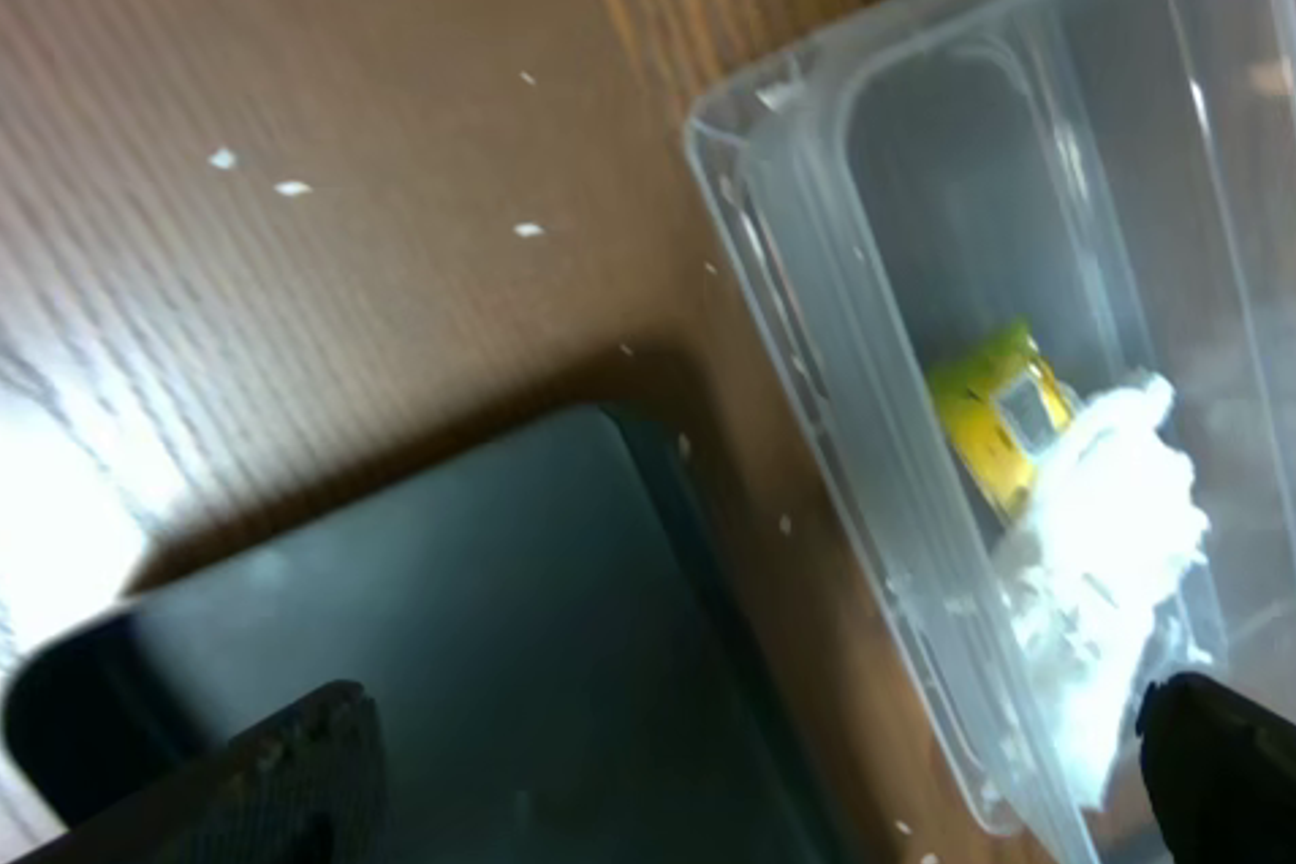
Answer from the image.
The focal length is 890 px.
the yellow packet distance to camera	30.6cm
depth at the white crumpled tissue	31.0cm
